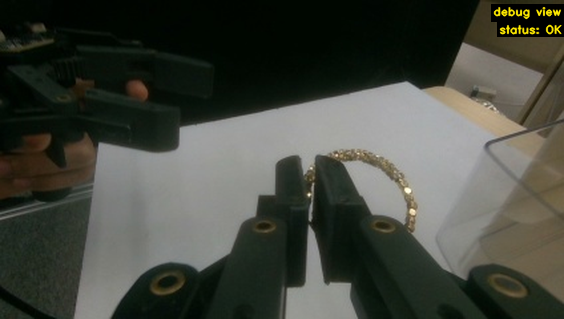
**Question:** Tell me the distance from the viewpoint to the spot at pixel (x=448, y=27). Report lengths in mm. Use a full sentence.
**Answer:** The estimated depth of the spot at pixel (x=448, y=27) from the camera is 1169 millimetres.

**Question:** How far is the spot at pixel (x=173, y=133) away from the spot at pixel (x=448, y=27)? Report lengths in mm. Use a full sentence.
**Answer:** The actual distance between the spot at pixel (x=173, y=133) and the spot at pixel (x=448, y=27) is close to 1371 millimetres.

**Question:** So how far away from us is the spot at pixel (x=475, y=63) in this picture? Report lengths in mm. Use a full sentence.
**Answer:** The distance between the lens and the spot at pixel (x=475, y=63) is 1918 millimetres.

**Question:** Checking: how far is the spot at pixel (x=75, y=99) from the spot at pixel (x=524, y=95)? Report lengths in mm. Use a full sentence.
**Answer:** The distance of the spot at pixel (x=75, y=99) from the spot at pixel (x=524, y=95) is about 2291 millimetres.

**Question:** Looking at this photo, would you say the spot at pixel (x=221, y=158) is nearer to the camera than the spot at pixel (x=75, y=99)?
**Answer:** No.

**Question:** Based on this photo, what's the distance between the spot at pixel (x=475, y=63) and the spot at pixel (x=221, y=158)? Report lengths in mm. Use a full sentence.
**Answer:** In the real scene, the spot at pixel (x=475, y=63) and the spot at pixel (x=221, y=158) are separated by 2176 millimetres, point to point.

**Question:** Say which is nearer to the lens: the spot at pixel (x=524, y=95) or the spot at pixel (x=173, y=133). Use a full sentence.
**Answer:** Comparing the spot at pixel (x=524, y=95) and the spot at pixel (x=173, y=133), the smaller distance from the camera belongs to the spot at pixel (x=173, y=133).

